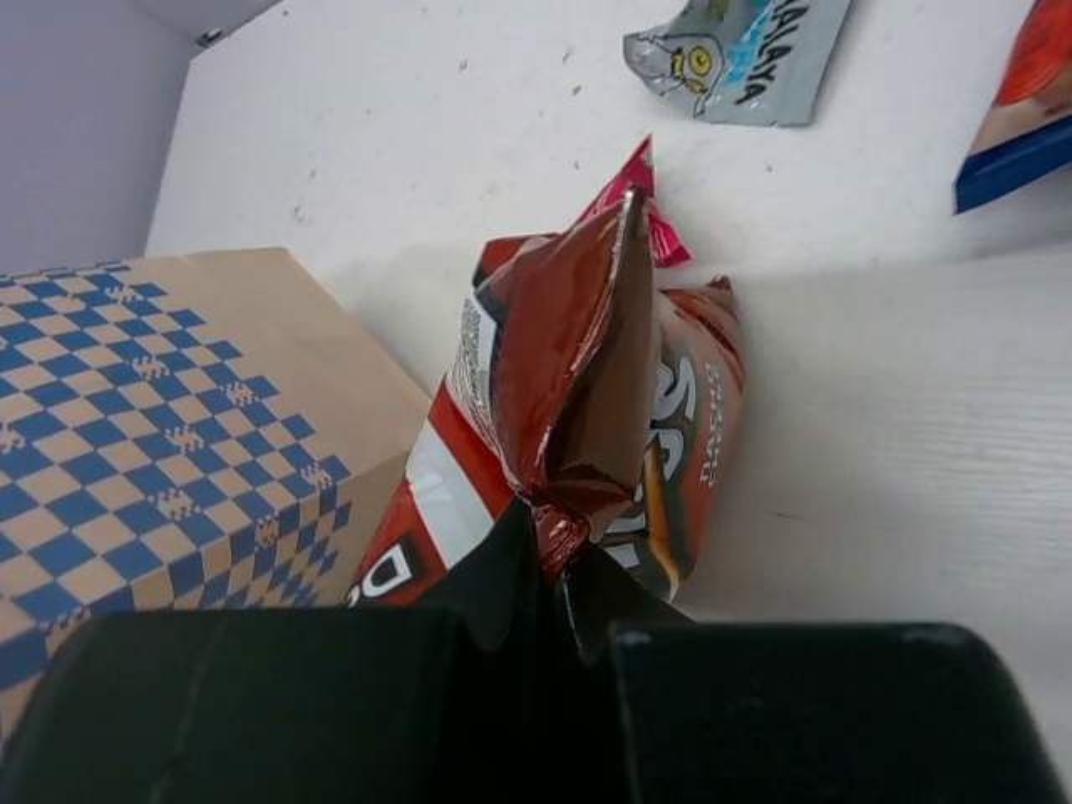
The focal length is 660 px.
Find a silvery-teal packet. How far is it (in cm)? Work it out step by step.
Location: (742, 62)
Edge pixels: (627, 62), (826, 62)
Size in the image = 826 - 627 = 199 px
Actual size ~ 8.6 cm
Depth = focal length * actual size / size in the image = 660 * 8.6 / 199 = 28.5 cm
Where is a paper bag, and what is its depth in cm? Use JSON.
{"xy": [210, 431], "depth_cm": 24.0}
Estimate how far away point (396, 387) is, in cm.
31.6
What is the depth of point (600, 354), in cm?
9.6
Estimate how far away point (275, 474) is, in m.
0.240
